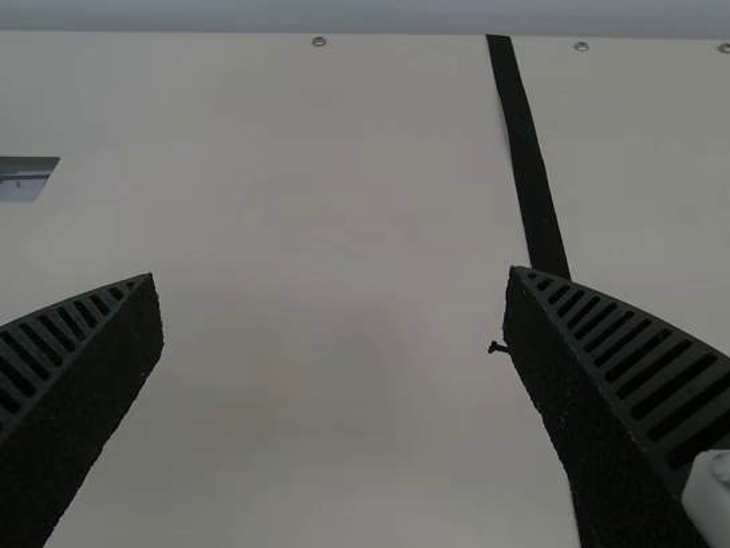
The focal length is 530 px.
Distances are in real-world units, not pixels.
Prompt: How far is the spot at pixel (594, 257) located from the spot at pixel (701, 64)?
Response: roughly 286 mm

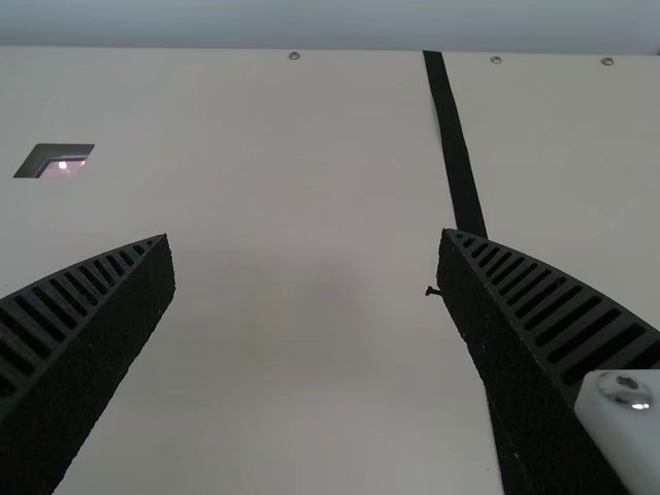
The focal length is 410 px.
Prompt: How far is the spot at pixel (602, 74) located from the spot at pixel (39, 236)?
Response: roughly 631 mm

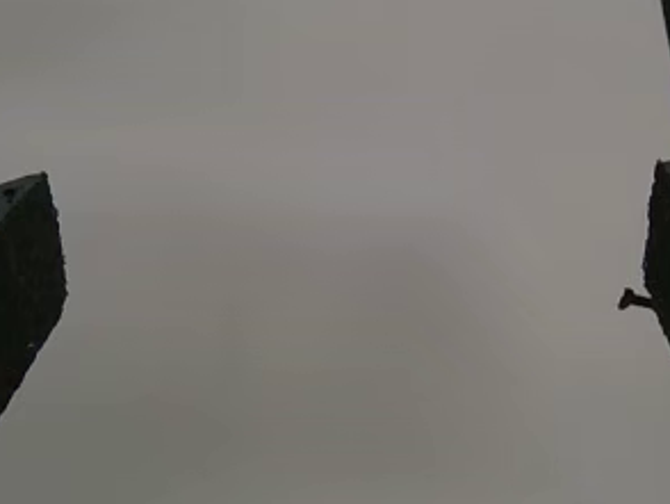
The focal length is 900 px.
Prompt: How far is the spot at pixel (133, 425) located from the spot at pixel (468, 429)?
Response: roughly 106 mm

